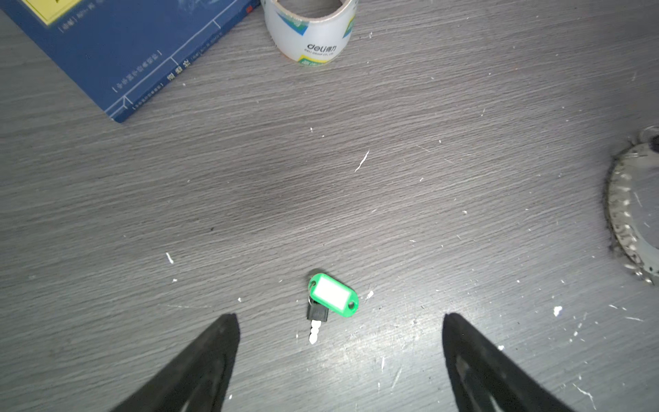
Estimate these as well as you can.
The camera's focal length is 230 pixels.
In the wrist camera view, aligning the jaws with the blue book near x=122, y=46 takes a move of 18 centimeters left and 11 centimeters up.
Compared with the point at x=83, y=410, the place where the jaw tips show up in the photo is higher.
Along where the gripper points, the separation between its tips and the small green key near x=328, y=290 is 8 centimeters.
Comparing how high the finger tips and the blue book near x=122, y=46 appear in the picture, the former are lower.
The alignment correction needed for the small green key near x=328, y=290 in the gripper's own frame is 1 centimeter left and 7 centimeters down.
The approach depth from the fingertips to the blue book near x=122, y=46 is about 17 centimeters.
